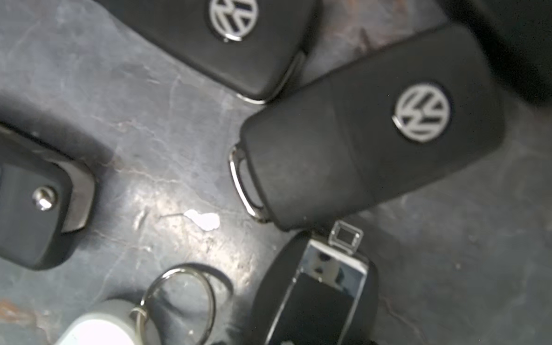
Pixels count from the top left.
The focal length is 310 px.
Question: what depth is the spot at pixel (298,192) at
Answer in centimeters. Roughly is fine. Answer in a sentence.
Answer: The spot at pixel (298,192) sits about 8 cm away.

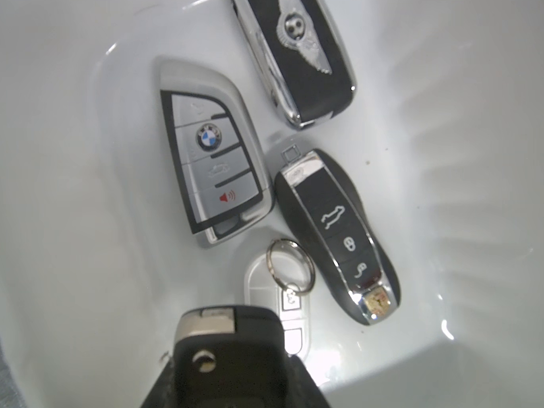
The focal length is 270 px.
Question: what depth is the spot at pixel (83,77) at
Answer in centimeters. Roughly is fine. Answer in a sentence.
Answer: The spot at pixel (83,77) sits about 11 cm away.

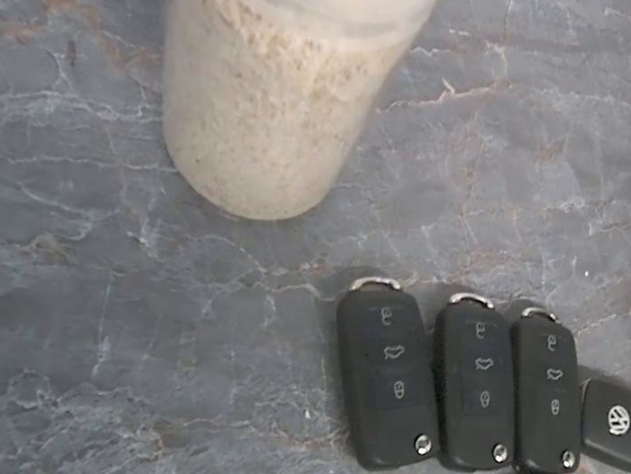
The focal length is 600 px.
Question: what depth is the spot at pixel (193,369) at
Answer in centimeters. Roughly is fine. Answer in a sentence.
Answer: The spot at pixel (193,369) sits about 22 cm away.

